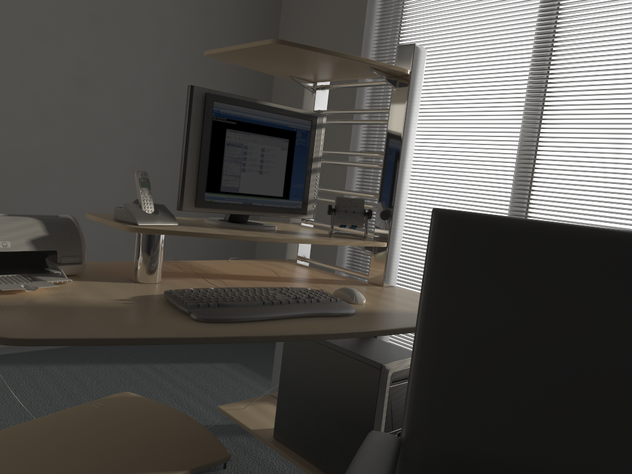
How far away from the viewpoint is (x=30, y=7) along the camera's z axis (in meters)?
2.70

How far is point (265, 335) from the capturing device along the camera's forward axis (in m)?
1.16

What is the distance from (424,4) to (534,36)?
0.69 m

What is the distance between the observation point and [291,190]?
6.17 ft

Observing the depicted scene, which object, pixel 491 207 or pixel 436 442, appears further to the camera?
pixel 491 207

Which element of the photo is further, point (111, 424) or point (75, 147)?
point (75, 147)

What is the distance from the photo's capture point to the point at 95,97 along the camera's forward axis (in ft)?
9.77

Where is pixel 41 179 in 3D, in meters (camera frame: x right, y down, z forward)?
(-1.43, -0.30, 2.85)

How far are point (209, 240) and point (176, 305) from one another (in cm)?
237

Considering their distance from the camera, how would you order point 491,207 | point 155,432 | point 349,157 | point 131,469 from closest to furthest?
1. point 131,469
2. point 155,432
3. point 491,207
4. point 349,157

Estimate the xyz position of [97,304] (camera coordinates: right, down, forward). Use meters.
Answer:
(-0.50, 0.15, 1.25)

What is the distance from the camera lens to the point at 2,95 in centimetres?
268

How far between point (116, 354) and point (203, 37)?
195cm

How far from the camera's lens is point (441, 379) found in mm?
808

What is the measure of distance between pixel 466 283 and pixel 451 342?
3.7 inches

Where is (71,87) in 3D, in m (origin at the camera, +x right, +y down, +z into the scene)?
(-1.29, -0.79, 2.89)

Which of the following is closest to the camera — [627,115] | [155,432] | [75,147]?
[155,432]

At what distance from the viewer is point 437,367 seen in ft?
2.67

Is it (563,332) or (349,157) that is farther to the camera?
(349,157)

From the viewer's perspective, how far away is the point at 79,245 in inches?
59.1

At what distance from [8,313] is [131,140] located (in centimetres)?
220

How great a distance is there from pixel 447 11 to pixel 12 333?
8.56 feet

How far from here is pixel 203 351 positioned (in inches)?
128
